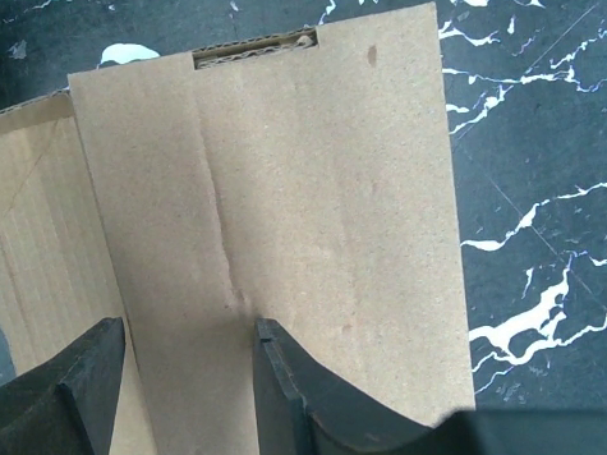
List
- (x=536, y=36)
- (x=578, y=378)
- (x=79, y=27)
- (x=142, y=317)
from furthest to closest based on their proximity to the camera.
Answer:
(x=578, y=378) > (x=536, y=36) > (x=79, y=27) > (x=142, y=317)

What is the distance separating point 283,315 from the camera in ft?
0.486

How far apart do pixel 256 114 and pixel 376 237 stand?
0.145 feet

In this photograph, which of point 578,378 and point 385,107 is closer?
point 385,107

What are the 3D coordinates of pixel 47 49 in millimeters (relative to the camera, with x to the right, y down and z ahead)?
(-81, -57, 169)

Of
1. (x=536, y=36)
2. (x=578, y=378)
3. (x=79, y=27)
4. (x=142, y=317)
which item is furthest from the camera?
(x=578, y=378)

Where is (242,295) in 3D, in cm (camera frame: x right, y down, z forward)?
(-1.6, 1.8, 14.5)

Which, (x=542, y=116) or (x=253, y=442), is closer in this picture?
(x=253, y=442)

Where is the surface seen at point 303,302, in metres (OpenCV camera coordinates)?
(-0.001, 0.020, 0.148)

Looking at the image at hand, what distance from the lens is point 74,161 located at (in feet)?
0.562

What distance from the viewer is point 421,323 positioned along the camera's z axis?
15.6cm

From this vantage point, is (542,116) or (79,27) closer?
(79,27)

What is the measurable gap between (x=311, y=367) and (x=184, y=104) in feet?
0.229

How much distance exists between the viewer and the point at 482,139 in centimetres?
20.5

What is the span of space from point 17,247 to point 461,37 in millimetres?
163

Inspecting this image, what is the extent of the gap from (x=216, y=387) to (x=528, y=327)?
0.426 feet

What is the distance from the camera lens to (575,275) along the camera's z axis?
22.1 cm

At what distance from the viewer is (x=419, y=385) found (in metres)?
0.158

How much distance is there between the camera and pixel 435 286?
0.155m

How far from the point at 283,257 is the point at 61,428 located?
3.01 inches

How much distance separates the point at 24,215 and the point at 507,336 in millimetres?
179

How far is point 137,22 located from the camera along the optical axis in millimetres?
174

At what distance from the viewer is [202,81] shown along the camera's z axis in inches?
5.23
